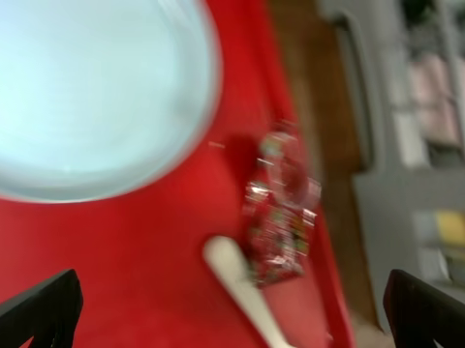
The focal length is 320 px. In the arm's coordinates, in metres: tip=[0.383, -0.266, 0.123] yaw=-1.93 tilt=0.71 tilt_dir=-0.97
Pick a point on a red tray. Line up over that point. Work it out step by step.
Red tray: at (129, 238)
Spot straight below the gripper: (148, 241)
Error right in the picture ≈ -0.013 m
Error up in the picture ≈ 0.003 m
Picture right, in the arm's axes = (cos(yaw), sin(yaw)) = (cos(-1.93), sin(-1.93)) = (-0.352, -0.936)
Picture up, in the arm's axes = (-sin(yaw), cos(yaw)) = (0.936, -0.352)
Move = error right · picture right + error up · picture up = -0.013 · (-0.352, -0.936) + 0.003 · (0.936, -0.352) = (0.007, 0.011) m
New position = tip + move = (0.383, -0.266) + (0.007, 0.011) = (0.390, -0.255) m
Distance to move = √(0.007² + 0.011²) = 0.013 m
Lined up before moving (within 0.02 m)? 0.013 < 0.02, so yes
